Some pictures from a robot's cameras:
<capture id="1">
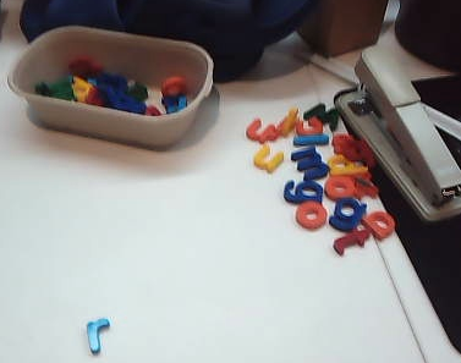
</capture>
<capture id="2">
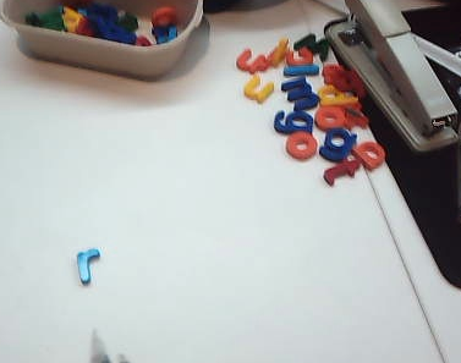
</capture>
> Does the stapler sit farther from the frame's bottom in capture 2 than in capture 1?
Yes.
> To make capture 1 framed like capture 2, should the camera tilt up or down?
Down.
